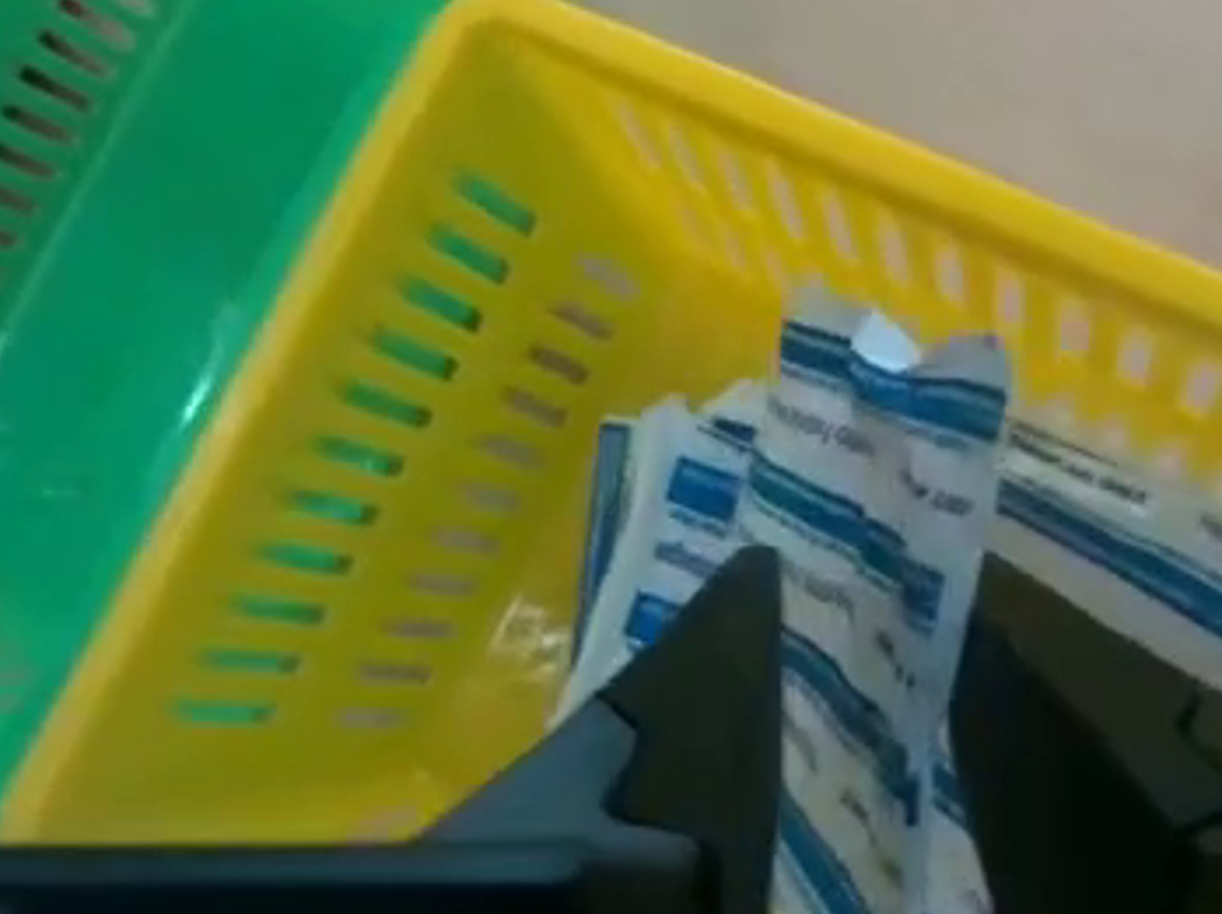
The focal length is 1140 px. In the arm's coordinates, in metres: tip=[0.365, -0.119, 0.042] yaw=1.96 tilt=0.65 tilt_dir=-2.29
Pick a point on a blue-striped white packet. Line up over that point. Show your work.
Blue-striped white packet: at (866, 474)
Spot straight below the gripper: (907, 611)
Error right in the image ≈ -0.004 m
Error up in the image ≈ 0.015 m
Image right, in the arm's axes = (cos(yaw), sin(yaw)) = (cos(1.96), sin(1.96)) = (-0.379, 0.925)
Image up, in the arm's axes = (-sin(yaw), cos(yaw)) = (-0.925, -0.379)
Move = error right * image right + error up * image up = -0.004 * (-0.379, 0.925) + 0.015 * (-0.925, -0.379) = (-0.012, -0.009) m
Target = tip + move = (0.365, -0.119) + (-0.012, -0.009) = (0.353, -0.128) m
Distance to move = sqrt((-0.012)^2 + (-0.009)^2) = 0.015 m
Lined up before the move (within 0.02 m)? 0.015 < 0.02, so yes
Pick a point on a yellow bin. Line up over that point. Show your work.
Yellow bin: at (362, 492)
Spot straight below the gripper: (907, 611)
Error right in the image ≈ -0.068 m
Error up in the image ≈ 0.015 m
Image right, in the arm's axes = (cos(yaw), sin(yaw)) = (cos(1.96), sin(1.96)) = (-0.379, 0.925)
Image up, in the arm's axes = (-sin(yaw), cos(yaw)) = (-0.925, -0.379)
Move = error right * image right + error up * image up = -0.068 * (-0.379, 0.925) + 0.015 * (-0.925, -0.379) = (0.012, -0.069) m
Target = tip + move = (0.365, -0.119) + (0.012, -0.069) = (0.377, -0.188) m
Distance to move = sqrt(0.012^2 + (-0.069)^2) = 0.070 m
Lined up before the move (within 0.02 m)? 0.070 >= 0.02, so no
